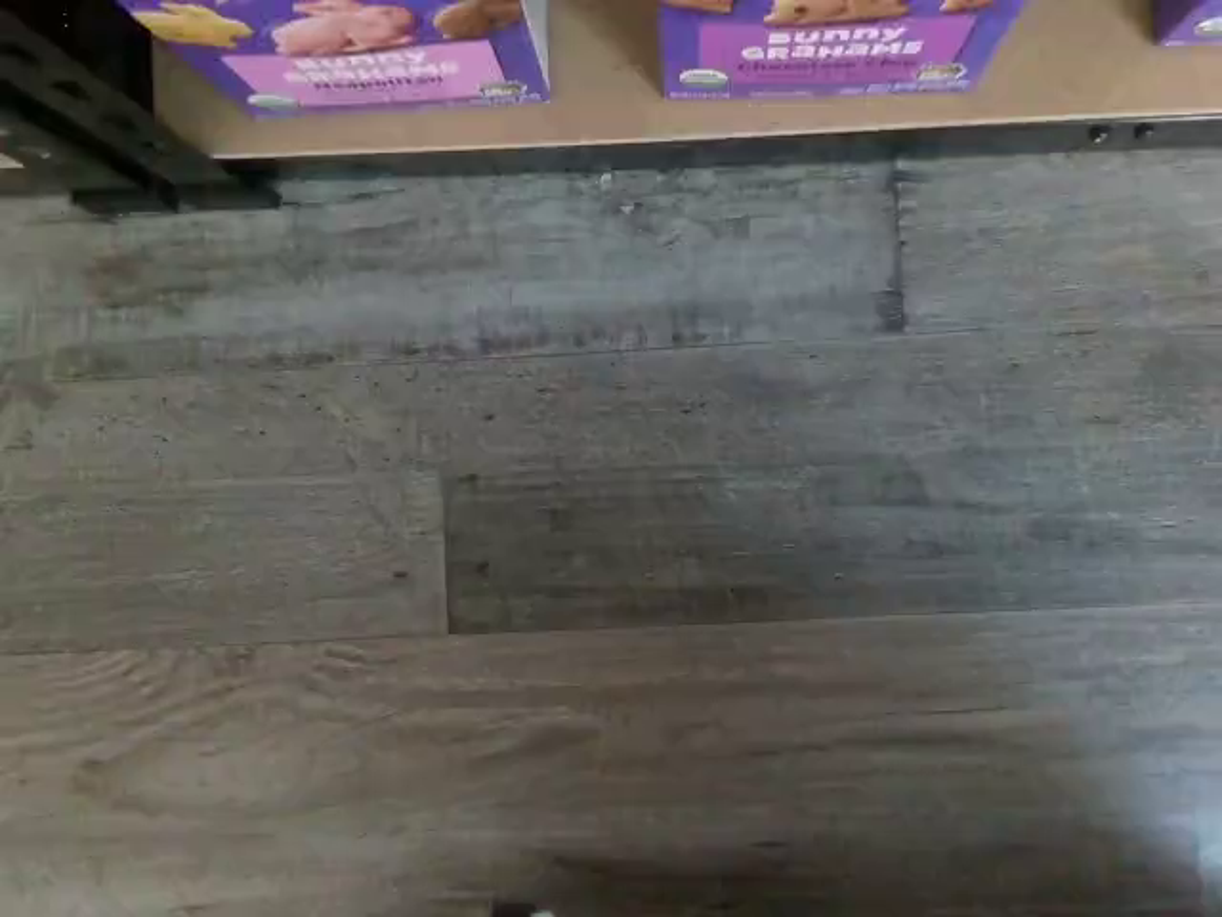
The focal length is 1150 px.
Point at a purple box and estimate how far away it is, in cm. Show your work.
Position in the image: (728, 48)
Endpoints: (663, 49), (995, 49)
Size in the image = 995 - 663 = 332 px
Physical size ≈ 13.6 cm
Depth = focal length · physical size / size in the image = 1150 · 13.6 / 332 = 47.1 cm
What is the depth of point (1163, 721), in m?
0.567
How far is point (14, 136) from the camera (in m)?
0.497
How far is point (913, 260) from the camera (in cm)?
58.6
